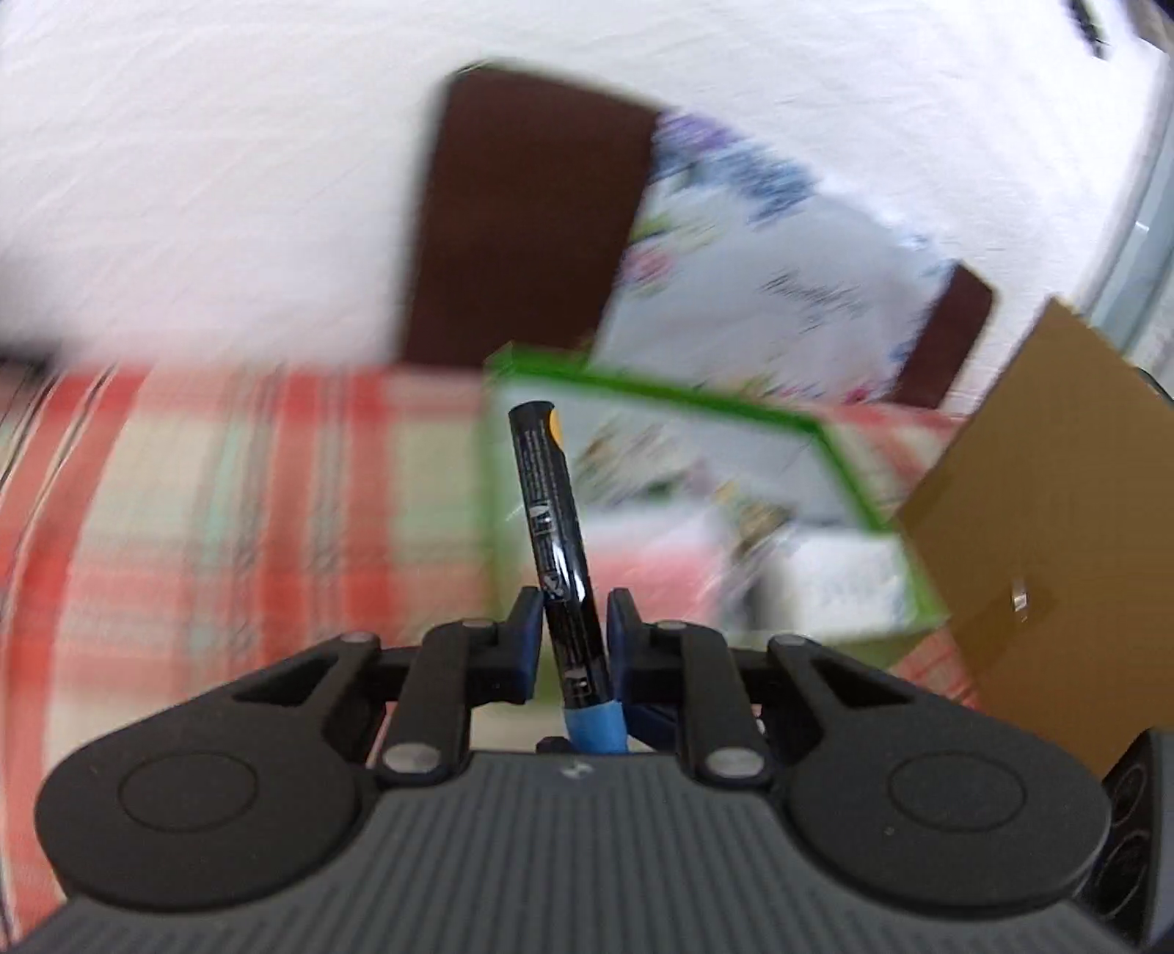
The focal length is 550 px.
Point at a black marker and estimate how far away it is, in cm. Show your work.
Location: (552, 529)
Endpoints: (539, 584), (589, 574)
Size in pixels = √((589 − 539)² + (584 − 574)²) = 51 px
Actual size ≈ 1.4 cm
Distance from the camera = focal length × actual size ÷ size in pixels = 550 × 1.4 ÷ 51 = 15.1 cm
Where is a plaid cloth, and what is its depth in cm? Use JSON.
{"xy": [221, 500], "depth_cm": 27.2}
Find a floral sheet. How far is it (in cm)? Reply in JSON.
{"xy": [764, 265], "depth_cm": 47.0}
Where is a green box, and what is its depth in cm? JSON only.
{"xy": [665, 412], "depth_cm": 39.2}
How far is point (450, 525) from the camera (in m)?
0.32
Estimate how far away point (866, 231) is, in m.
0.48
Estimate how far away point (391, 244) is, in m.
0.37
